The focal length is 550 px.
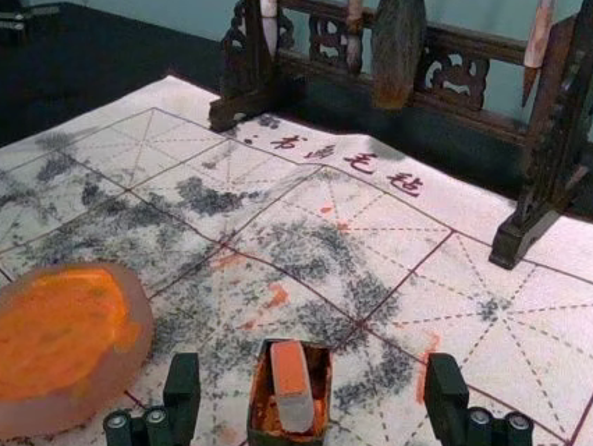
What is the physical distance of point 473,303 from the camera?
282mm

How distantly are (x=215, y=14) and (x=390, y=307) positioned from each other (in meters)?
0.47

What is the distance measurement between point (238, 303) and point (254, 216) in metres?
0.07

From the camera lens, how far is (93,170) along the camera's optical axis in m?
0.41

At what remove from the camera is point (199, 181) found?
391mm

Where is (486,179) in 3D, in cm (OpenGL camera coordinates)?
(12.9, 3.0, -37.4)

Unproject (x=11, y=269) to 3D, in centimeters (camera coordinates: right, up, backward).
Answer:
(-16.6, -2.7, -31.7)

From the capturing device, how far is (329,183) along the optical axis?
366mm

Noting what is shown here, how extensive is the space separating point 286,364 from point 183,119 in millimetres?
343

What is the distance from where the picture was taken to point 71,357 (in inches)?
9.68

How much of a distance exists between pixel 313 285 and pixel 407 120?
0.21 m

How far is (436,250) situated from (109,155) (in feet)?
0.86

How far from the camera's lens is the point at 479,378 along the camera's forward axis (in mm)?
247

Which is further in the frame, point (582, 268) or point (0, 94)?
point (0, 94)

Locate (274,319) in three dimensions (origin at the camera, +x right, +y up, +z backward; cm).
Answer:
(-1.1, -4.8, -27.5)

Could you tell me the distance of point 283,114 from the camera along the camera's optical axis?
47.1cm

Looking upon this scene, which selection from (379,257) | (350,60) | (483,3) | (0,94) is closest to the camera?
(379,257)

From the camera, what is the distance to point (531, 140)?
11.79 inches

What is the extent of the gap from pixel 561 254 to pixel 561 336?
6.3 centimetres

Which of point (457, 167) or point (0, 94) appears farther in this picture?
point (0, 94)

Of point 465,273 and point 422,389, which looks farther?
point 465,273

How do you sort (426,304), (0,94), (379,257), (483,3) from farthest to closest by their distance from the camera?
(0,94)
(483,3)
(379,257)
(426,304)

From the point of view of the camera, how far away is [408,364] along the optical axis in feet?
0.84
